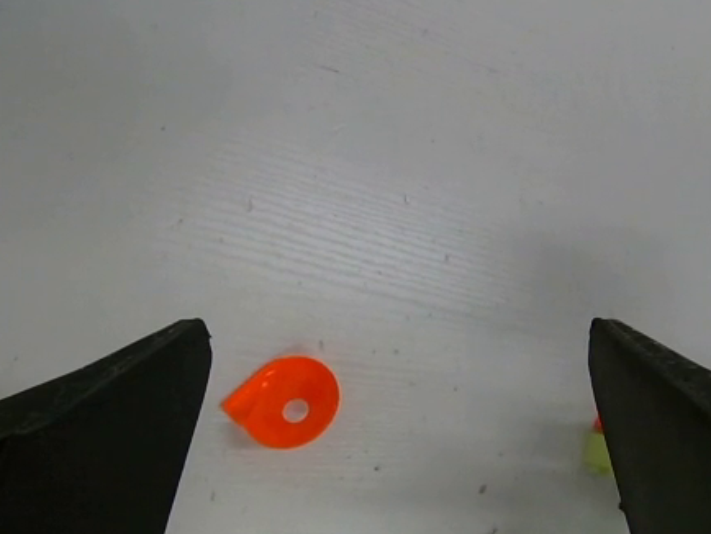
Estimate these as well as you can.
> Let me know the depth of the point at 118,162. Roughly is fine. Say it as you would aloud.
Thirty centimetres.
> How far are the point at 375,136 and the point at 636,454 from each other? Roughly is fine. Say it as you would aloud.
Twenty-seven centimetres.
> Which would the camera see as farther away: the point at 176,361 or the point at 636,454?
The point at 176,361.
